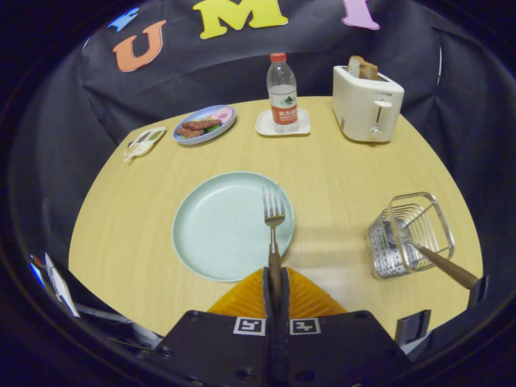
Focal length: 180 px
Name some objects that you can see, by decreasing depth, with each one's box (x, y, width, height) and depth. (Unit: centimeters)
blue plate: [173, 105, 63, 40]; 51.9 cm
small white dish: [124, 127, 41, 34]; 49.8 cm
small white dish: [255, 108, 56, 28]; 46.5 cm
brown meat: [182, 119, 39, 11]; 46.1 cm
white toaster: [332, 66, 73, 76]; 30.2 cm
plastic water bottle: [266, 53, 32, 80]; 30.0 cm
bread slice: [347, 55, 32, 25]; 29.0 cm
light green plate: [172, 171, 123, 110]; 28.3 cm

